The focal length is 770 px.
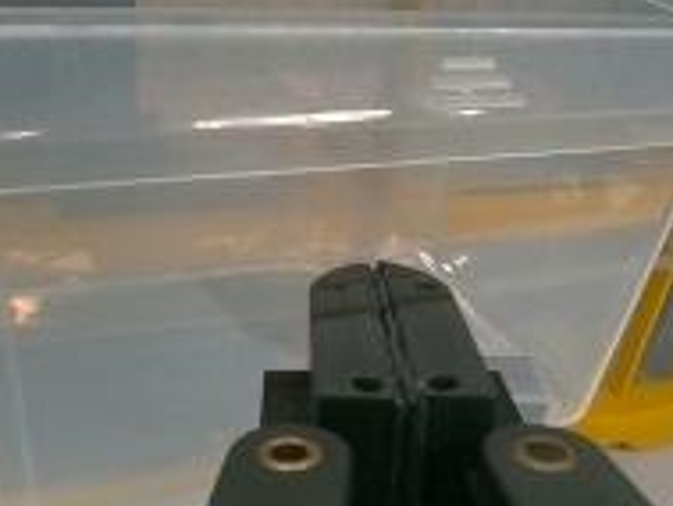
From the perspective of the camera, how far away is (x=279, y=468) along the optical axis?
0.233 feet

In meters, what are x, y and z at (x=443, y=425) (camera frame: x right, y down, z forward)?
(0.011, 0.018, 0.081)

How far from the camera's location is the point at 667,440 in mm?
330

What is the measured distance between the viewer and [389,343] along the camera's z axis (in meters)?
0.09

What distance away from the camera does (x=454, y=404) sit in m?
0.08

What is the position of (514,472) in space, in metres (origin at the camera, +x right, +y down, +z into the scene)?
(0.016, 0.020, 0.071)

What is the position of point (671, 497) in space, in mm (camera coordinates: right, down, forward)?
(131, 96, 306)

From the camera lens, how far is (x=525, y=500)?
6.7cm

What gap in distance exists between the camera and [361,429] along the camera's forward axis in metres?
0.08

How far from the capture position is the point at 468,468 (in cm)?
8.2

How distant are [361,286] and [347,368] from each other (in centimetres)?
3.3

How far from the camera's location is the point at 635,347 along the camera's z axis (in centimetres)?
30.5

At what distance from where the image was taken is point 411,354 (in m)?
0.09
